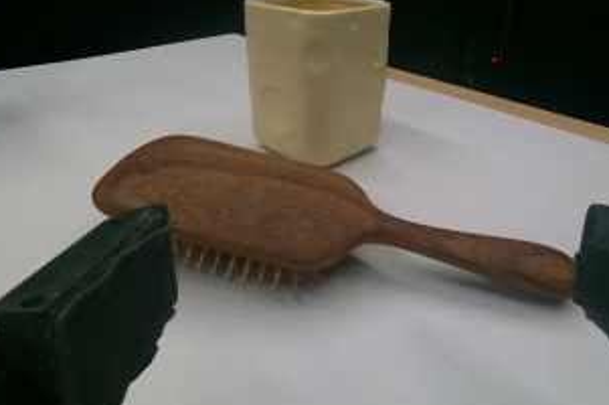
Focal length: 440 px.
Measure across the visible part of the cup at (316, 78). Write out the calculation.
Actual size: about 9.7 cm
Opposite edges: (249, 78), (385, 78)
Size in pixels = 385 - 249 = 136 px
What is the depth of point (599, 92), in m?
1.52
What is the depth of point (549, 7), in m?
1.59
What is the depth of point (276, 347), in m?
0.19
